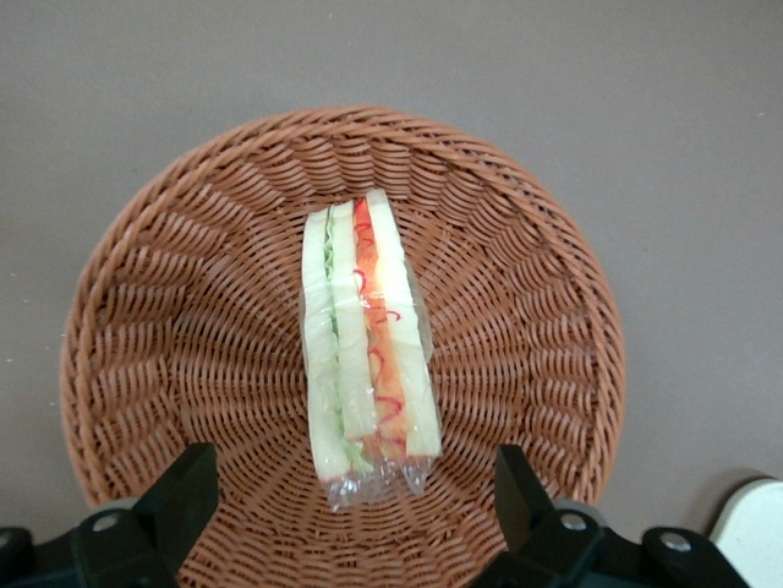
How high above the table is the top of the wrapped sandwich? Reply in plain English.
The top of the wrapped sandwich is 13.2 cm above the table.
